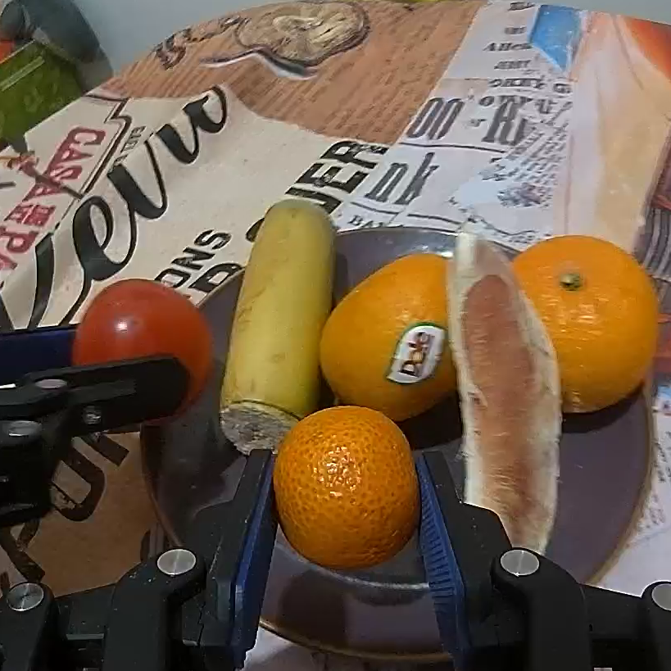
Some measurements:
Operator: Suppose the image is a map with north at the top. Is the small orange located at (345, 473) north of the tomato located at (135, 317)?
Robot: no
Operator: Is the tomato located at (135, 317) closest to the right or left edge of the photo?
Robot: left
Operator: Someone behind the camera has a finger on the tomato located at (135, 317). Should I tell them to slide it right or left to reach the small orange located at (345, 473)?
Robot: right
